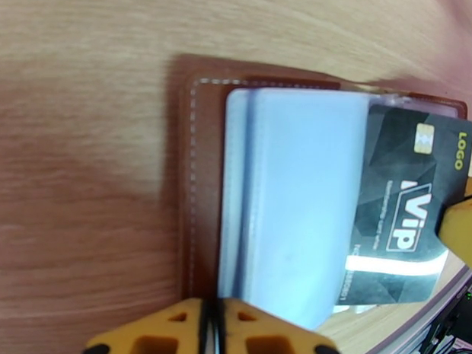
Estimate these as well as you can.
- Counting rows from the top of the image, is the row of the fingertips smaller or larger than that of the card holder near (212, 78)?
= larger
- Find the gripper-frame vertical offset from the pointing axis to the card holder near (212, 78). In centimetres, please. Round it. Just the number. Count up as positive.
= 6
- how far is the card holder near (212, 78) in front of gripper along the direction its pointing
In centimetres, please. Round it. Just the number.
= 2
